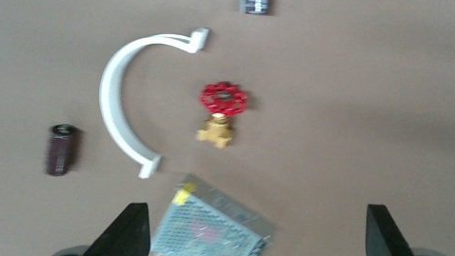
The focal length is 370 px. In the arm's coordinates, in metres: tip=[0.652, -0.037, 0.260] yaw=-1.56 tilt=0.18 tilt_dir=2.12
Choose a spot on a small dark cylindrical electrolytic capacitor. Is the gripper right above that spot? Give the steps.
Small dark cylindrical electrolytic capacitor: pixel (60, 150)
Where the gripper would land: (307, 98)
Error right in the picture ≈ -0.311 m
Error up in the picture ≈ -0.069 m
Picture right, in the arm's axes = (cos(yaw), sin(yaw)) = (cos(-1.56), sin(-1.56)) = (0.011, -1.000)
Picture up, in the arm's axes = (-sin(yaw), cos(yaw)) = (1.000, 0.011)
Move = error right × picture right + error up × picture up = -0.311 × (0.011, -1.000) + (-0.069) × (1.000, 0.011) = (-0.072, 0.310) m
Goal = tip + move = (0.652, -0.037) + (-0.072, 0.310) = (0.580, 0.273) m
Distance to move = √((-0.072)² + 0.310²) = 0.318 m
Lined up (within 0.02 m)? 0.318 ≥ 0.02, so no
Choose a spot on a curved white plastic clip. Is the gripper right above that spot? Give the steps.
Curved white plastic clip: pixel (112, 98)
Where the gripper would land: (307, 98)
Error right in the picture ≈ -0.236 m
Error up in the picture ≈ -0.001 m
Picture right, in the arm's axes = (cos(yaw), sin(yaw)) = (cos(-1.56), sin(-1.56)) = (0.011, -1.000)
Picture up, in the arm's axes = (-sin(yaw), cos(yaw)) = (1.000, 0.011)
Move = error right × picture right + error up × picture up = -0.236 × (0.011, -1.000) + (-0.001) × (1.000, 0.011) = (-0.004, 0.236) m
Goal = tip + move = (0.652, -0.037) + (-0.004, 0.236) = (0.648, 0.199) m
Distance to move = √((-0.004)² + 0.236²) = 0.236 m
Lined up (within 0.02 m)? 0.236 ≥ 0.02, so no
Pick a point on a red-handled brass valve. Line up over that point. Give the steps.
Red-handled brass valve: pixel (222, 110)
Where the gripper would land: (307, 98)
Error right in the picture ≈ -0.087 m
Error up in the picture ≈ -0.005 m
Picture right, in the arm's axes = (cos(yaw), sin(yaw)) = (cos(-1.56), sin(-1.56)) = (0.011, -1.000)
Picture up, in the arm's axes = (-sin(yaw), cos(yaw)) = (1.000, 0.011)
Move = error right × picture right + error up × picture up = -0.087 × (0.011, -1.000) + (-0.005) × (1.000, 0.011) = (-0.006, 0.087) m
Goal = tip + move = (0.652, -0.037) + (-0.006, 0.087) = (0.646, 0.050) m
Distance to move = √((-0.006)² + 0.087²) = 0.087 m
Already lined up (within 0.02 m)? 0.087 ≥ 0.02, so no
